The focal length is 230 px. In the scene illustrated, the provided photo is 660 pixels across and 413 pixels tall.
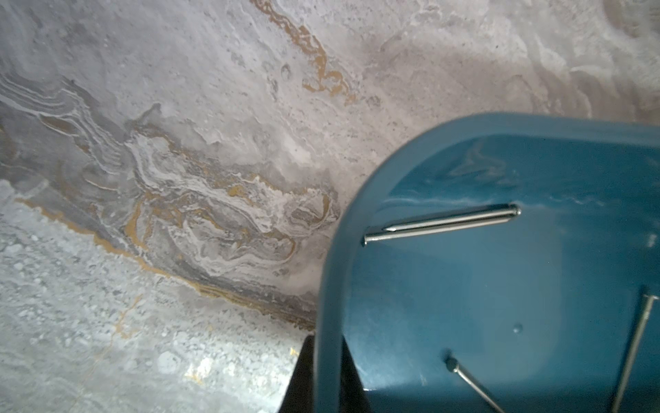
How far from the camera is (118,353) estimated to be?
106 millimetres

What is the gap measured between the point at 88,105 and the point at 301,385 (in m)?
0.140

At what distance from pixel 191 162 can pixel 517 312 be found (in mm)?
184

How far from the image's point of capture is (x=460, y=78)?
12.7cm

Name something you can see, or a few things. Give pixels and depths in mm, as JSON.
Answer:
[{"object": "box", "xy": [464, 286], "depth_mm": 121}]

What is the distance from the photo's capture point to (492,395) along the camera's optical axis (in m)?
0.124

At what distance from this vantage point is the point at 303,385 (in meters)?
0.066

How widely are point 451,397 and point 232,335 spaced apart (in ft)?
0.385

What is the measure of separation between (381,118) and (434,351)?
0.383ft

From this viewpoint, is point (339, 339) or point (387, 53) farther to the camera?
point (387, 53)

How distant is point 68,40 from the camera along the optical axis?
0.335ft

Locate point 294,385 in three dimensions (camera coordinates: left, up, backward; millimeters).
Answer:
(9, -47, -66)

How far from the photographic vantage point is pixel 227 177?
11.1 cm

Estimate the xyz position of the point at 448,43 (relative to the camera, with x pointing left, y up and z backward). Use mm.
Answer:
(-67, 85, -126)

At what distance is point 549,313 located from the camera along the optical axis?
0.128m

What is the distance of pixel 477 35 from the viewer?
12.8cm

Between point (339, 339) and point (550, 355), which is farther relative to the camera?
point (550, 355)

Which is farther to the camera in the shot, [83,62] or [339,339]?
[83,62]
